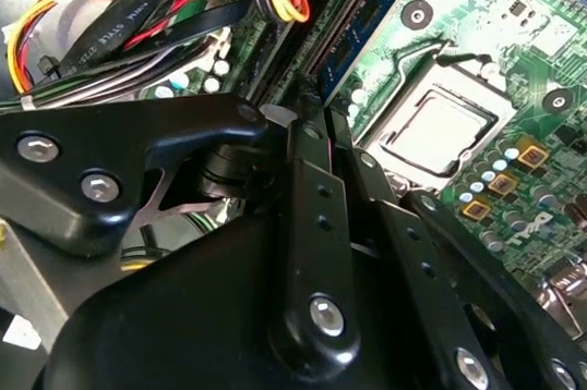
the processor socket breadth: 54 millimetres
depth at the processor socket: 182 millimetres
